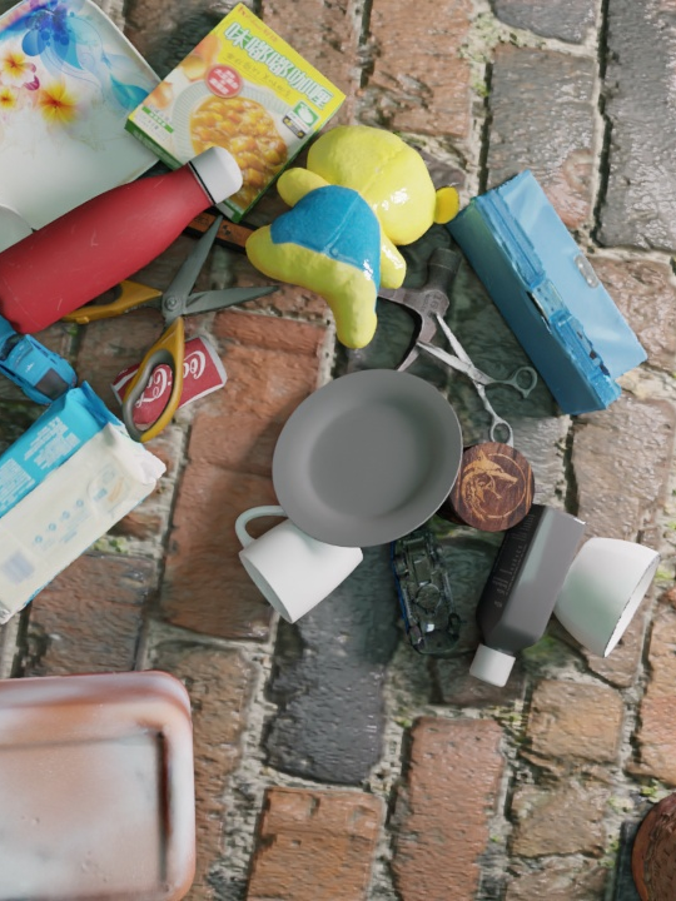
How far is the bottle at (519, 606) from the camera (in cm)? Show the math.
Opposite edges: (556, 508), (484, 680)
Real size across the line of sight ≈ 17.8 cm
Apparent size = sqrt((556 - 484)^2 + (680 - 508)^2) = 186 px
Focal length ≈ 1150 px
Depth = focal length * real size / apparent size = 1150 * 17.8 / 186 = 110.1 cm
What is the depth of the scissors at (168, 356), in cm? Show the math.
Opposite edges: (117, 395), (276, 289)
Real size across the line of sight ≈ 16.9 cm
Apparent size = sqrt((276 - 117)^2 + (395 - 289)^2) = 191 px
Depth = focal length * real size / apparent size = 1150 * 16.9 / 191 = 101.8 cm
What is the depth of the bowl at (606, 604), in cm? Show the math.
Opposite edges: (635, 542), (581, 645)
Real size across the line of sight ≈ 11.1 cm
Apparent size = sqrt((635 - 581)^2 + (645 - 542)^2) = 116 px
Depth = focal length * real size / apparent size = 1150 * 11.1 / 116 = 110.0 cm
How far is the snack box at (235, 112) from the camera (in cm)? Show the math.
Opposite edges: (281, 37), (168, 165)
Real size across the line of sight ≈ 15.8 cm
Apparent size = sqrt((281 - 168)^2 + (165 - 37)^2) = 171 px
Depth = focal length * real size / apparent size = 1150 * 15.8 / 171 = 106.3 cm
